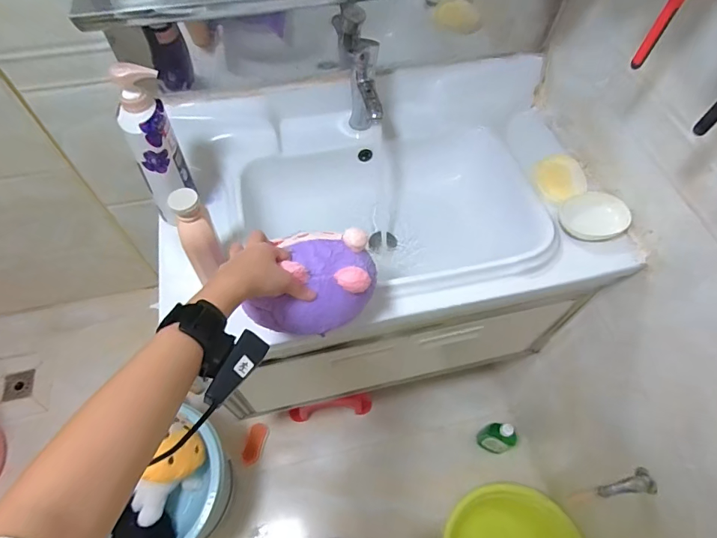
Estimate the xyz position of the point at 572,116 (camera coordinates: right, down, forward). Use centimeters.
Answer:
(41.7, -29.9, 83.2)

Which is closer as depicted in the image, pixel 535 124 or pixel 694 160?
pixel 694 160

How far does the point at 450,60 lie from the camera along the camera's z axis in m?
0.838

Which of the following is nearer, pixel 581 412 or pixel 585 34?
pixel 585 34

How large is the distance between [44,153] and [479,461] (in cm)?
145.8

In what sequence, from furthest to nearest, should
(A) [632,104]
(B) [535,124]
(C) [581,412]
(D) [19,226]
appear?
1. (D) [19,226]
2. (C) [581,412]
3. (B) [535,124]
4. (A) [632,104]

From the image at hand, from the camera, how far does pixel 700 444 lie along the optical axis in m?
0.717

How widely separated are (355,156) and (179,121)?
0.329 metres

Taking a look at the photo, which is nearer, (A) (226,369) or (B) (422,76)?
(A) (226,369)

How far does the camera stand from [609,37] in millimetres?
715

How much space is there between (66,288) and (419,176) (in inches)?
45.11

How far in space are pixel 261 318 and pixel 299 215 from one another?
0.349m

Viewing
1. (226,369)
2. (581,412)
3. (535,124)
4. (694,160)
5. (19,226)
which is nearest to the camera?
(226,369)

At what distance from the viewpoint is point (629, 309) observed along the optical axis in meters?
0.788

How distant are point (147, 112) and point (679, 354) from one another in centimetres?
90.7

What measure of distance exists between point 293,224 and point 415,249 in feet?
0.804

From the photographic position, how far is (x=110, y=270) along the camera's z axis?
1.295 m

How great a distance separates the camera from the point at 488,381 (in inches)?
51.57

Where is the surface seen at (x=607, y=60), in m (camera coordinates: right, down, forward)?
(0.425, -0.357, 0.728)

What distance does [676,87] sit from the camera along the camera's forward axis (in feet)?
2.033

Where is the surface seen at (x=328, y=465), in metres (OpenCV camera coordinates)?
(-0.088, 0.569, 1.220)

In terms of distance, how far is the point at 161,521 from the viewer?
35.84 inches

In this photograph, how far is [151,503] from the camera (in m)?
0.862
